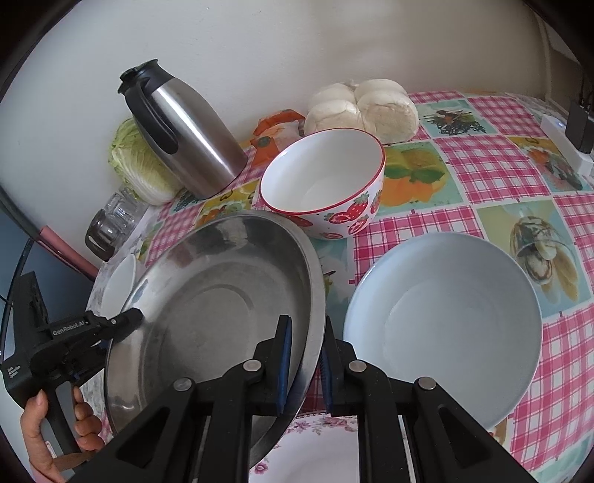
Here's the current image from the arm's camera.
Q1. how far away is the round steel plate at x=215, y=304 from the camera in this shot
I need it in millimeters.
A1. 187 millimeters

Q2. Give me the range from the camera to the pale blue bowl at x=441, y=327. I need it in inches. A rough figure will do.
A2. 5 inches

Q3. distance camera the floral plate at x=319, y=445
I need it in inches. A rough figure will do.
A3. 5 inches

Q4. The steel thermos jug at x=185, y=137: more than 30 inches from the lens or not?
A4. no

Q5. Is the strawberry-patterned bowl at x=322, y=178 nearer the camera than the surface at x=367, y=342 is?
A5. no

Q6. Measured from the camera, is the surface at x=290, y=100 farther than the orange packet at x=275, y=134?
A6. yes

